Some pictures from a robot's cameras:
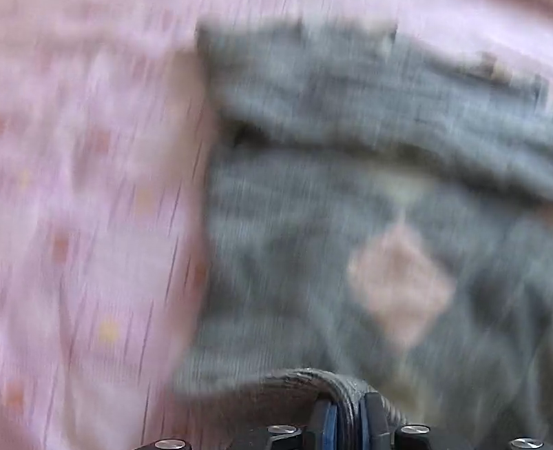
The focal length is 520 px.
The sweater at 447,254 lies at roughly 0.293 metres from the camera.
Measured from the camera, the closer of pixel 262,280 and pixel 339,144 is pixel 262,280.
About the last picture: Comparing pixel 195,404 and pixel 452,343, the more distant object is pixel 452,343.
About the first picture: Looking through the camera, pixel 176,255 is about 0.270 metres away.
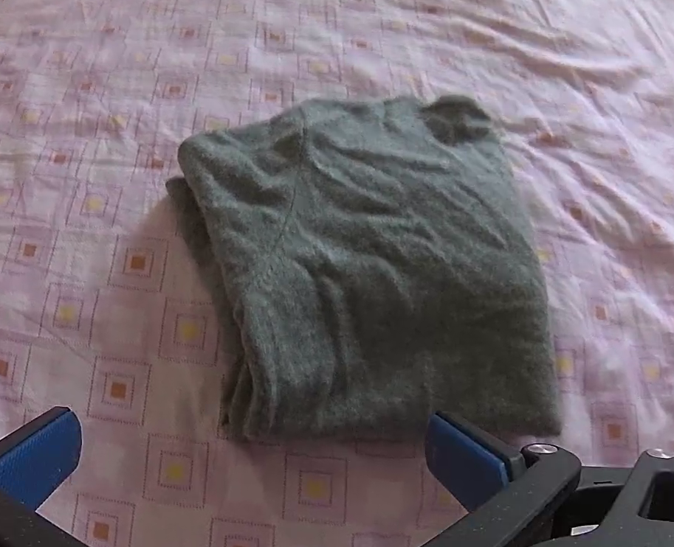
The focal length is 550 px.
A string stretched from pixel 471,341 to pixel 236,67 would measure 0.304 metres.
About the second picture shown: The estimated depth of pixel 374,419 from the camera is 0.285 metres.
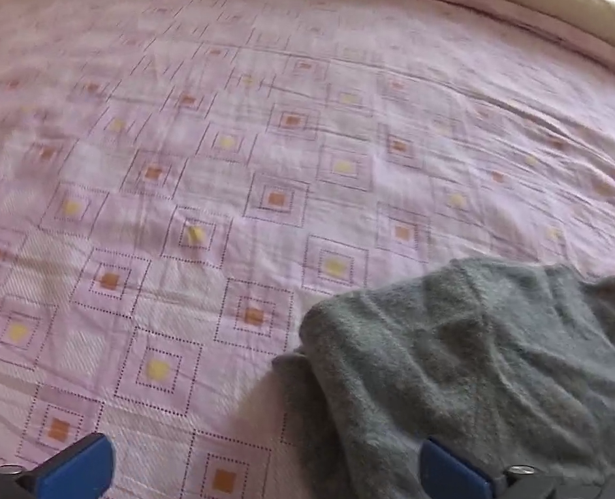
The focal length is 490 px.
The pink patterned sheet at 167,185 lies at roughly 0.295 metres from the camera.
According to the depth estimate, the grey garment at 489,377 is 0.199 metres from the camera.
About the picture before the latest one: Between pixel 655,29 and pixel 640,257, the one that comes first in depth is pixel 640,257.
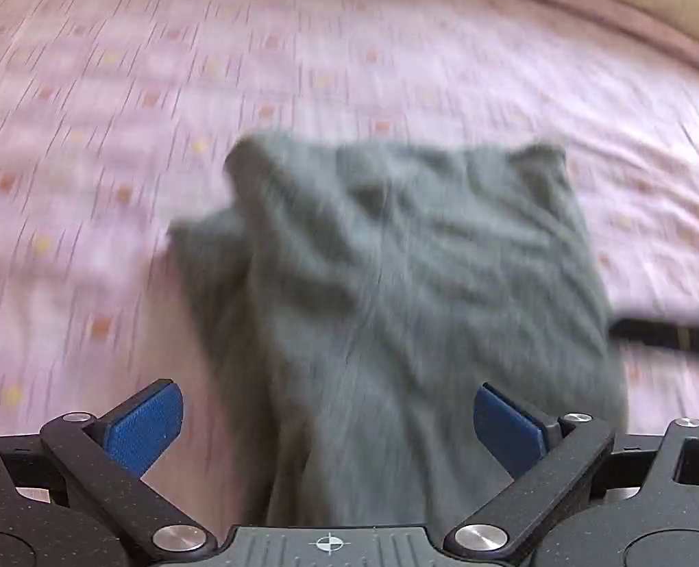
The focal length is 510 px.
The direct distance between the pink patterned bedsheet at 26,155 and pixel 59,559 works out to 0.296 metres.
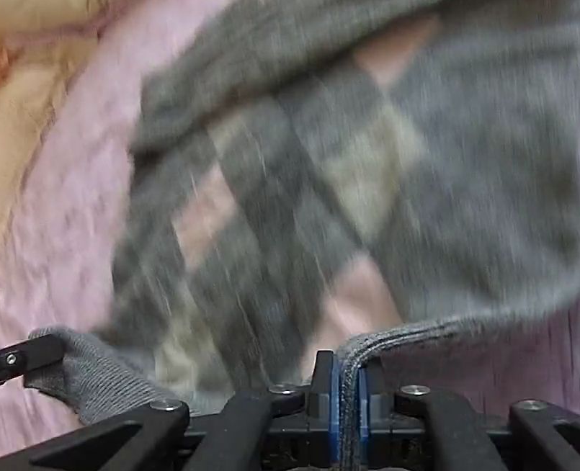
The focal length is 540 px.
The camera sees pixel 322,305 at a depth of 0.272 metres.
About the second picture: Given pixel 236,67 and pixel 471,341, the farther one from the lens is pixel 236,67.
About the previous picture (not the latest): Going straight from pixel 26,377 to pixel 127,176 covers 0.132 metres.
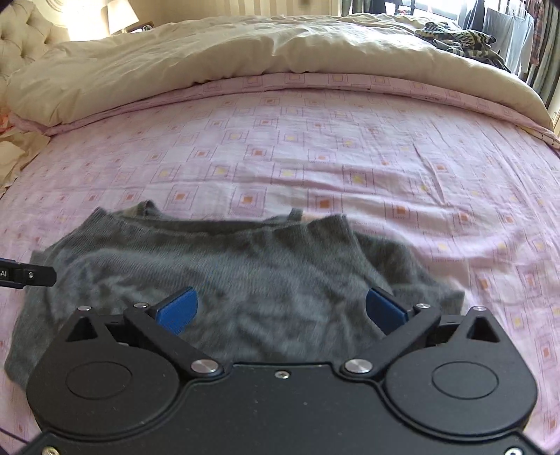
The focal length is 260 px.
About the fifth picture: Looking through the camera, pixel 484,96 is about 0.254 metres away.
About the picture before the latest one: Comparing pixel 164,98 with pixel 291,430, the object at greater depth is pixel 164,98.
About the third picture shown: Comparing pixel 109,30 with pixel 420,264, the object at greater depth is pixel 109,30.
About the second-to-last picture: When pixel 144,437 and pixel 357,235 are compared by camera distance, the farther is pixel 357,235.
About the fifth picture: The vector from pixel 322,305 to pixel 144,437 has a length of 0.196 metres.
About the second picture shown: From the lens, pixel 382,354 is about 0.299 metres away.
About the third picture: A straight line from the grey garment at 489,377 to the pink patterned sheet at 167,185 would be 0.215 metres long.
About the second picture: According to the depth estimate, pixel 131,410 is 0.297 metres from the camera.
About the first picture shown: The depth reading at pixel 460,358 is 0.249 metres.
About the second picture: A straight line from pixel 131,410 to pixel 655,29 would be 0.767 metres long.
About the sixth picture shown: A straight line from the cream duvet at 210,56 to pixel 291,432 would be 0.555 metres long.
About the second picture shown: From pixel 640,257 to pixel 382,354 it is 0.249 metres.
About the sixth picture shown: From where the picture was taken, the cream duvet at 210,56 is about 0.417 metres away.
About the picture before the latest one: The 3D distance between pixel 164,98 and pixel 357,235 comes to 0.299 metres.
